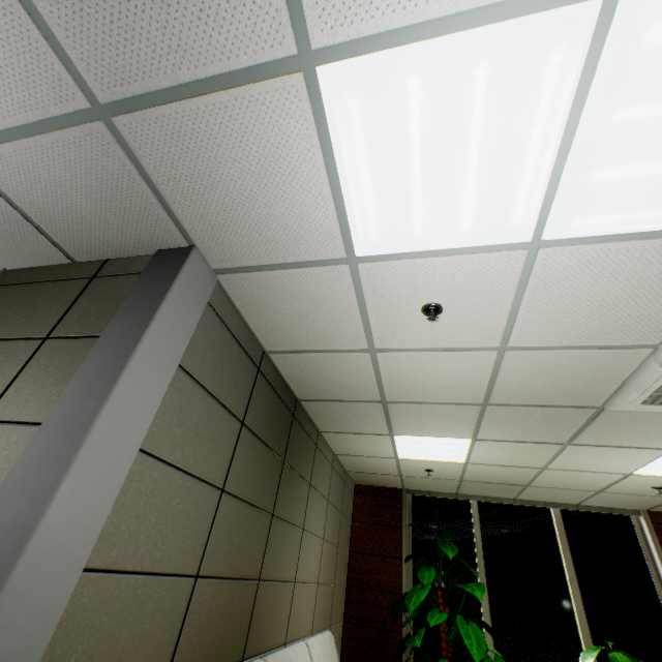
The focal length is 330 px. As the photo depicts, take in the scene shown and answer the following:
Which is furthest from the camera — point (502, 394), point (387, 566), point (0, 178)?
point (387, 566)

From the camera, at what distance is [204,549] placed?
7.04ft

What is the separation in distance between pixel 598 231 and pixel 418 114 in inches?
43.6

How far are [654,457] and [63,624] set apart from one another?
5417 millimetres

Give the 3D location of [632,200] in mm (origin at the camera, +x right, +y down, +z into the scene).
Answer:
(1391, -604, 1527)

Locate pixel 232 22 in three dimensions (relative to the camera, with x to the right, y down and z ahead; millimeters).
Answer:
(-360, -1125, 1206)

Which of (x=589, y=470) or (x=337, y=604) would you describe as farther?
(x=337, y=604)

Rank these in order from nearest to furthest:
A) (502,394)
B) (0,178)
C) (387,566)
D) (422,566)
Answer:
(0,178) → (502,394) → (422,566) → (387,566)

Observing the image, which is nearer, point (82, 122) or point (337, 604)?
point (82, 122)

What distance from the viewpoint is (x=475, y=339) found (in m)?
2.51

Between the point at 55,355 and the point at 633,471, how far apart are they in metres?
6.19

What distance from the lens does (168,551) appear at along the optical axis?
6.05 ft

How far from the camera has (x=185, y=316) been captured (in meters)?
2.00

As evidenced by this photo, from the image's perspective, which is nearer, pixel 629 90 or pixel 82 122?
pixel 629 90

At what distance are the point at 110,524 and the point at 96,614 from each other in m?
0.36

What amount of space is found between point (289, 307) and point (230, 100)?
4.44 ft

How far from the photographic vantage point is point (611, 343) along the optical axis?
92.2 inches

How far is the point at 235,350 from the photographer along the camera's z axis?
258 cm

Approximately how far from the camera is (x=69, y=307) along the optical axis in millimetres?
2059

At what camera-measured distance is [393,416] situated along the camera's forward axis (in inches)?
152

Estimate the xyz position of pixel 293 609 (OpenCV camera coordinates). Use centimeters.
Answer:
(-40, 299, 355)

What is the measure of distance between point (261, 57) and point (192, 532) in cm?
250

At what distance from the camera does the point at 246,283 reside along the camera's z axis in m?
2.34
